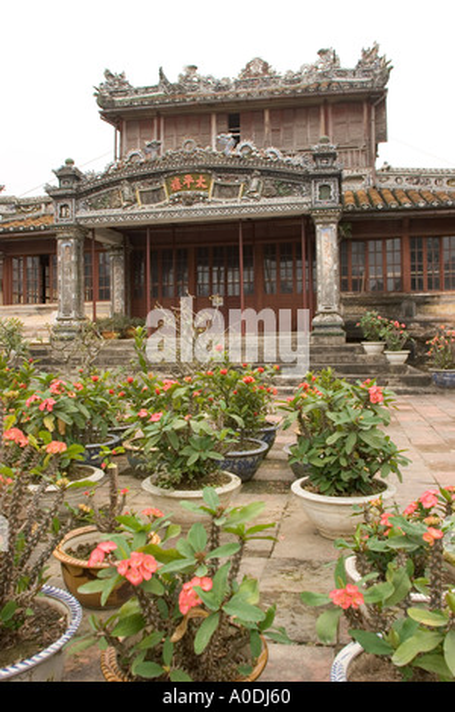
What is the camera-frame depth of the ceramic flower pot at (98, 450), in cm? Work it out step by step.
Opposite edges: (114, 434), (86, 464)
True span across the view: about 36.9 cm
Span in the image = sqrt((114 - 86)^2 + (464 - 434)^2) = 41 px
Focal length: about 540 px
Depth = focal length * true span / span in the image = 540 * 36.9 / 41 = 486.0 cm
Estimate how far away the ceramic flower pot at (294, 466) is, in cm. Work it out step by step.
Opposite edges: (285, 445), (303, 477)
True span across the view: about 32.0 cm
Span in the image = sqrt((303 - 285)^2 + (477 - 445)^2) = 37 px
Depth = focal length * true span / span in the image = 540 * 32.0 / 37 = 467.0 cm
